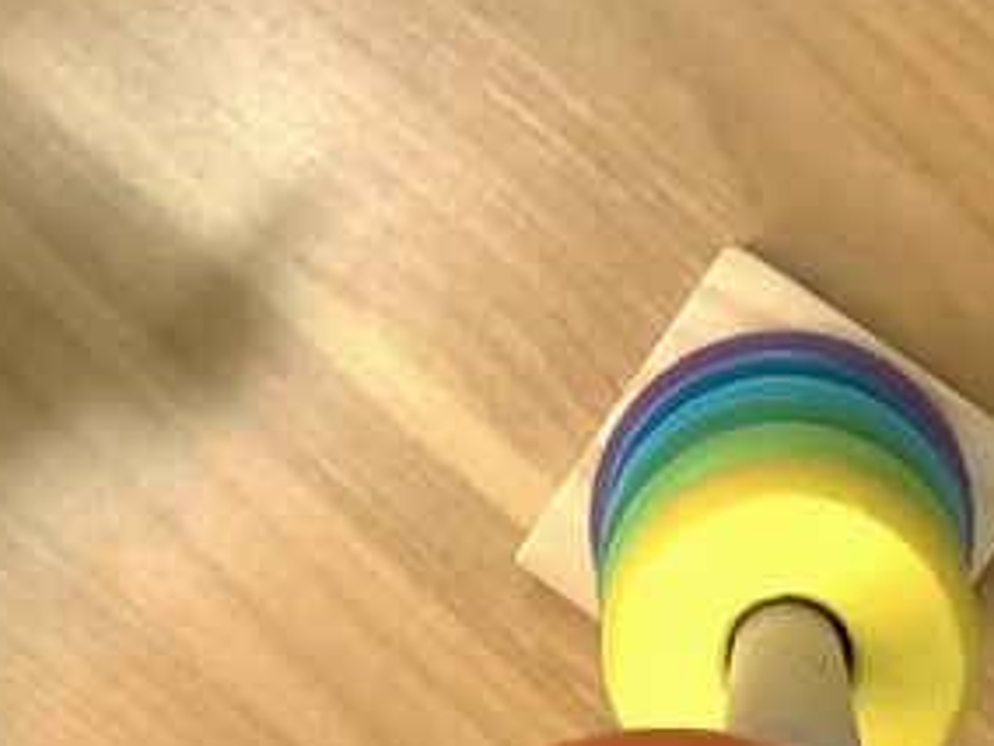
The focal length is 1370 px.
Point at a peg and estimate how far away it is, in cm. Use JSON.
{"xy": [792, 695], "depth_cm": 14.8}
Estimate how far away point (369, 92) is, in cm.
31.0
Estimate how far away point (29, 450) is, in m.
0.321
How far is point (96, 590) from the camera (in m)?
0.322
